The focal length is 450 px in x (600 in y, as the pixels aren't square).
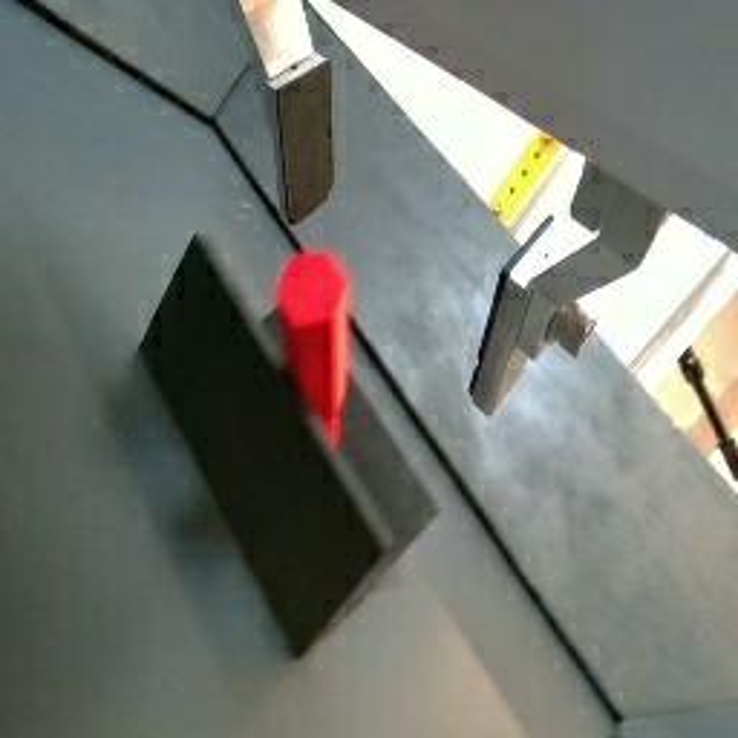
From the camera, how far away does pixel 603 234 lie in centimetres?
8.7

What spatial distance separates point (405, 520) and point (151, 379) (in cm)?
12.4

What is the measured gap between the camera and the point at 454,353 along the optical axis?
0.411 m

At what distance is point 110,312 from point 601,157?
0.197m

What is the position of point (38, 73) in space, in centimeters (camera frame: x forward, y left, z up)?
(28.2, 20.3, 14.2)

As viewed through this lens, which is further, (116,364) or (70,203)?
(70,203)

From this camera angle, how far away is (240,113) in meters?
0.495

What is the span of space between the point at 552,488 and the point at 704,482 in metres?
0.143

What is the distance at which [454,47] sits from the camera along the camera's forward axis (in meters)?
0.070

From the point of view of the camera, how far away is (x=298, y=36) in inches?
5.20

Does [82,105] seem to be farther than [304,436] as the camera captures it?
Yes

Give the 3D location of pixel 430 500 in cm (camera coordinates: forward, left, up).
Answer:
(22.0, -3.4, -4.7)

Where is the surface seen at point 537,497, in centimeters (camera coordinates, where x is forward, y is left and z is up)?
(36.8, -14.5, -7.7)

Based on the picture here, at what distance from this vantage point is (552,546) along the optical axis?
1.163 ft

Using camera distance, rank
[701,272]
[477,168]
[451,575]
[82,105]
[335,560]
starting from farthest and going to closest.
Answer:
[477,168]
[701,272]
[82,105]
[451,575]
[335,560]

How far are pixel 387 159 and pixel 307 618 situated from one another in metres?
0.417

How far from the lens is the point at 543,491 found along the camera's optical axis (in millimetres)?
371

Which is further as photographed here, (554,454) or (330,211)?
(330,211)

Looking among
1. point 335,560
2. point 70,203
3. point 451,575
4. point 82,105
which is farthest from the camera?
point 82,105

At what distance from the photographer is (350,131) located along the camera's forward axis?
0.504 m

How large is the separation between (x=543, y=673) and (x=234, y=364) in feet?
0.809

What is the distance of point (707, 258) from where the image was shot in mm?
442

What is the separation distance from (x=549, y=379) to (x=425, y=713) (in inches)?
11.37
